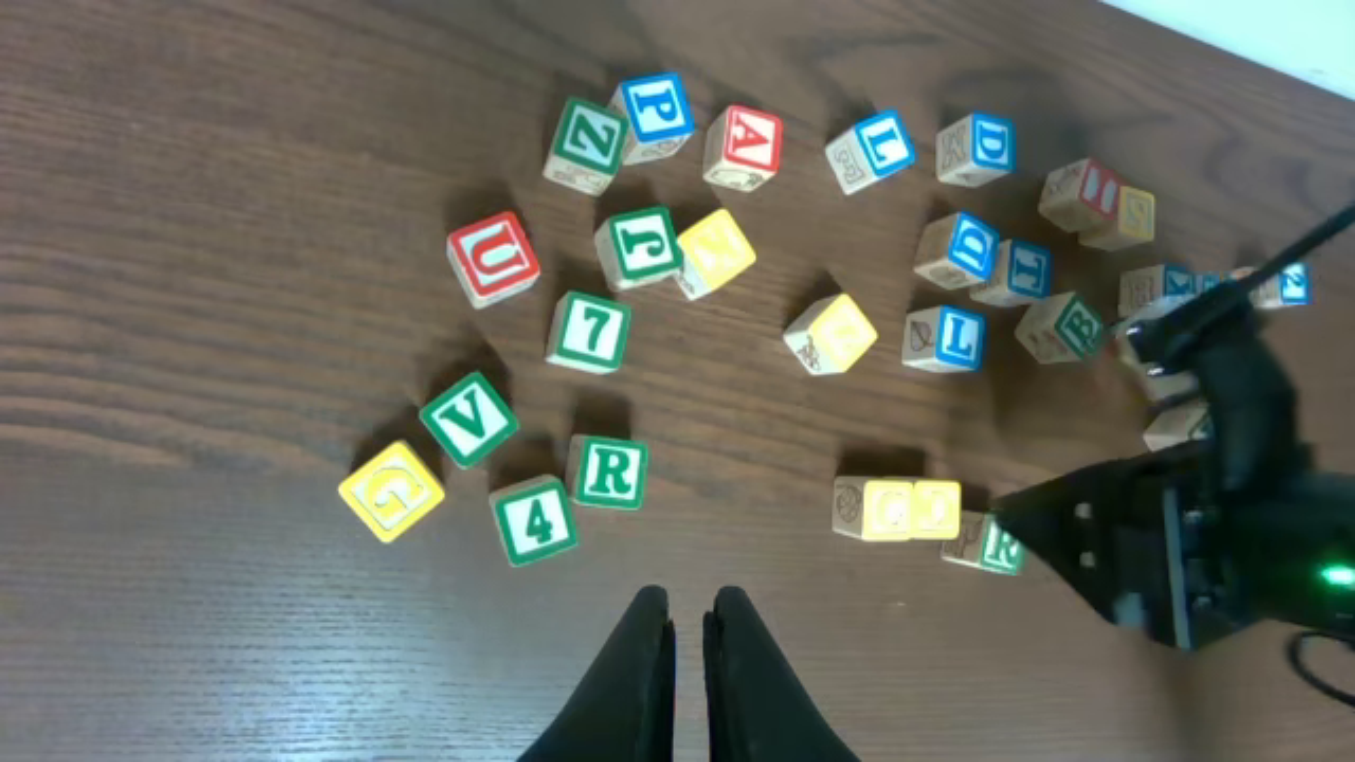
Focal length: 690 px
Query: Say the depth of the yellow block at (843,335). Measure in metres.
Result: It's roughly 0.348 metres from the lens.
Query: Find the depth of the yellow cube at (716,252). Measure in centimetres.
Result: 32.6 centimetres from the camera.
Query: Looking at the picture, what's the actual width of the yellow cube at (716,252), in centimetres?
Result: It measures about 3.6 centimetres.
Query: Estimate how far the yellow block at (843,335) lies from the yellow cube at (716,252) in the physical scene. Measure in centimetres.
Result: Just about 7.8 centimetres.
